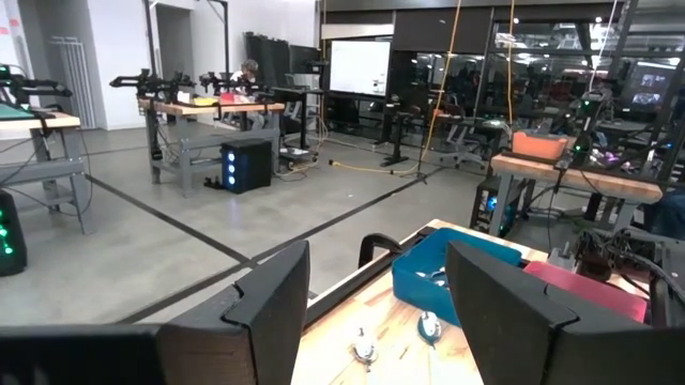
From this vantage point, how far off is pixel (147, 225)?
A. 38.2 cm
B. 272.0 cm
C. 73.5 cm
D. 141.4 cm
B
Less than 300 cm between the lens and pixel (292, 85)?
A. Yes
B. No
B
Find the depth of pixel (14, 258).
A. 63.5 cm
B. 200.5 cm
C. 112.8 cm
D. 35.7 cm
B
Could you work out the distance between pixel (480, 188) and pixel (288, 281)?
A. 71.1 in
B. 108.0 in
B
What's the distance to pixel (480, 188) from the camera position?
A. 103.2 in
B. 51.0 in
A
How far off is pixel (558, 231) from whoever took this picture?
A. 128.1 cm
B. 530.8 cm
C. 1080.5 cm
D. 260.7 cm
D
